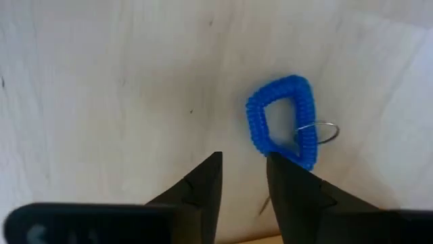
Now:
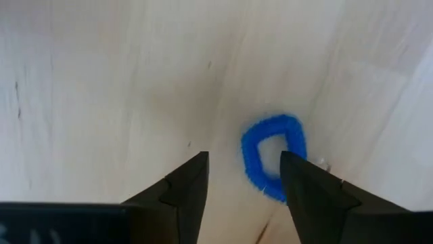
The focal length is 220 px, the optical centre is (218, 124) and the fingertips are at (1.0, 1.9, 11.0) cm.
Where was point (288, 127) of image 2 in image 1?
[296, 90]
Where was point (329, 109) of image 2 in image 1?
[340, 69]
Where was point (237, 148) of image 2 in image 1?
[242, 112]
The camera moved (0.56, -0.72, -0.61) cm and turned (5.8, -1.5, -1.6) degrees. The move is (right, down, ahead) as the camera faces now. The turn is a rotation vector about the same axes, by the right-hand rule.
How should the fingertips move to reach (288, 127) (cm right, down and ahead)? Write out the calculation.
In image 1: (296, 90)
Lens distortion: small
With the camera's turn undone = (296, 90) rotated by (-5.8, 1.5, 1.6) degrees = (302, 115)
Shift in x = 302 − 288 = 14 px
Pixels from centre = 302 − 218 = 84 px
Depth = (focal length × move right − pixels from centre × move ahead) ÷ shift = (220 × 0.56 − 84 × (-0.61)) ÷ 14 = (123.2 − (-51.24)) ÷ 14 = 174.44 ÷ 14 = 12.5 cm
Right of the camera = (x − centre x) × depth ÷ focal length = (288 − 218) × 12.5 ÷ 220 = 4.0 cm
Down from the camera = (y − centre y) × depth ÷ focal length = (127 − 124) × 12.5 ÷ 220 = 0.2 cm
Offset = (right, down, depth) − fingertips = (4.0, 0.2, 12.5) − (1.0, 1.9, 11.0) = (3.0, -1.7, 1.5) cm
Between the fingers? no
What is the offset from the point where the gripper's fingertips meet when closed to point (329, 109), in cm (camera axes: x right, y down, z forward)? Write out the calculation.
In image 1: (340, 69)
Lens distortion: small
With the camera's turn undone = (340, 69) rotated by (-5.8, 1.5, 1.6) degrees = (346, 95)
Shift in x = 346 − 329 = 17 px
Pixels from centre = 346 − 218 = 128 px
Depth = (focal length × move right − pixels from centre × move ahead) ÷ shift = (220 × 0.56 − 128 × (-0.61)) ÷ 17 = (123.2 − (-78.08)) ÷ 17 = 201.28 ÷ 17 = 11.8 cm
Right of the camera = (x − centre x) × depth ÷ focal length = (329 − 218) × 11.8 ÷ 220 = 6.0 cm
Down from the camera = (y − centre y) × depth ÷ focal length = (109 − 124) × 11.8 ÷ 220 = -0.8 cm
Offset = (right, down, depth) − fingertips = (6.0, -0.8, 11.8) − (1.0, 1.9, 11.0) = (5.0, -2.7, 0.8) cm
Between the fingers? no
